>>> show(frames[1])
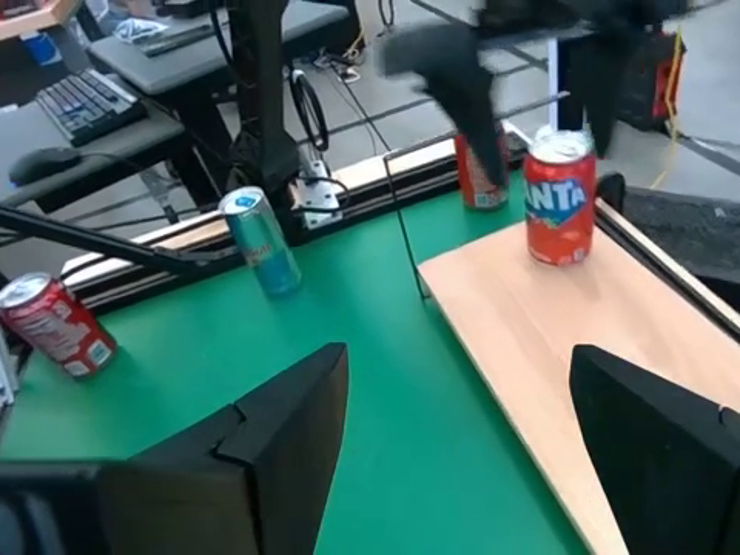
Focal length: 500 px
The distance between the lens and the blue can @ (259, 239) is 57.3 cm.
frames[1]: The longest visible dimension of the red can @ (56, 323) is 13.1 cm.
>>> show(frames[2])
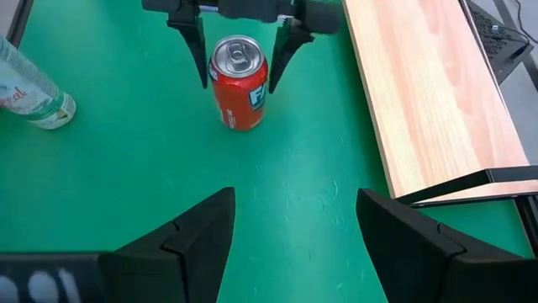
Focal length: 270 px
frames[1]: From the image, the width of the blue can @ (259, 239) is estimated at 5.1 cm.
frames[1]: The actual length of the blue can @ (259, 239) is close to 14.0 cm.
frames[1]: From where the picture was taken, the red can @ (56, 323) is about 53.8 cm away.
